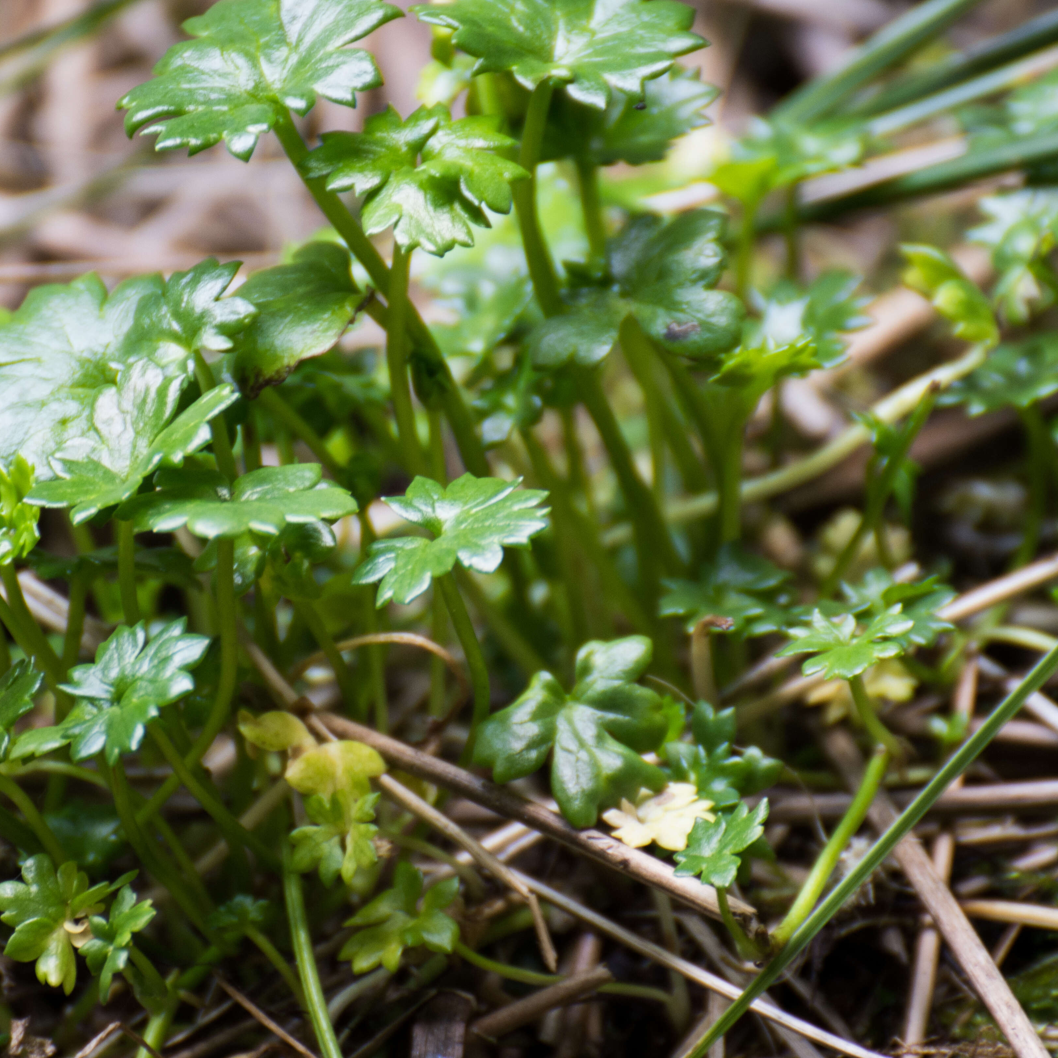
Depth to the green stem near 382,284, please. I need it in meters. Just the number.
0.150
